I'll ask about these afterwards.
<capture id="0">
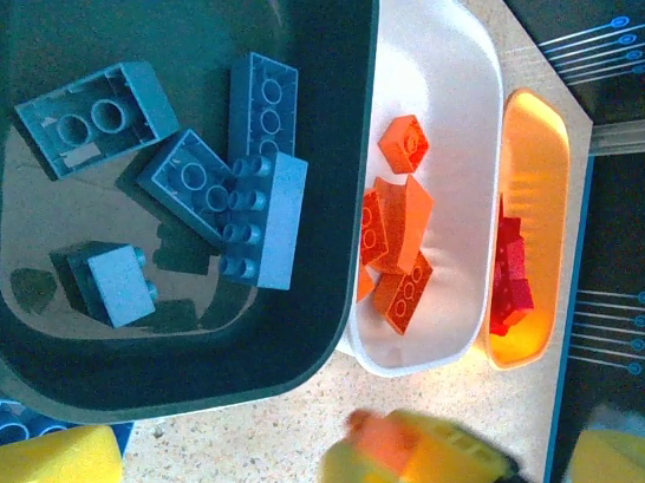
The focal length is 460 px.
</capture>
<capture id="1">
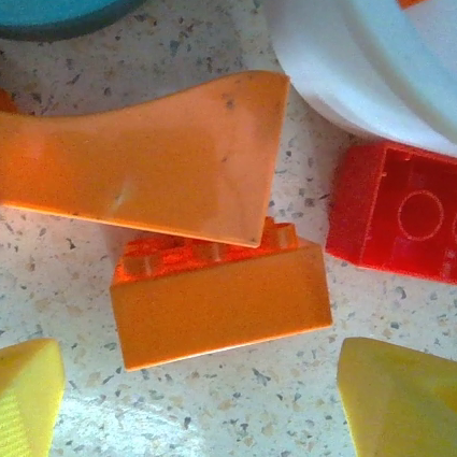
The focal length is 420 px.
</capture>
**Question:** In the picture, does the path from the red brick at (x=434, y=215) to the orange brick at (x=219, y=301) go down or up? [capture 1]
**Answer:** down

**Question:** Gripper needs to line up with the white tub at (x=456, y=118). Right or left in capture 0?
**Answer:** right

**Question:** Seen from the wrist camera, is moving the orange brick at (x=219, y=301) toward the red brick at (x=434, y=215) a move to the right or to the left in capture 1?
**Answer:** right

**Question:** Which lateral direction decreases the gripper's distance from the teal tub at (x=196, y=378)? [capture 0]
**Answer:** left

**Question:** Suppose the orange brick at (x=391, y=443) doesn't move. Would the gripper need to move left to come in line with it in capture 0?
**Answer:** no

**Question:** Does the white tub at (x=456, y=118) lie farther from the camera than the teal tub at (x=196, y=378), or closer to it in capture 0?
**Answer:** farther

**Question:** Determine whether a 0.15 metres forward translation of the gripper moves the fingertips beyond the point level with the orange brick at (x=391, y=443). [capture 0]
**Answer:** yes

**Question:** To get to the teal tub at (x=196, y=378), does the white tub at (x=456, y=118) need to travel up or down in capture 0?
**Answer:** down

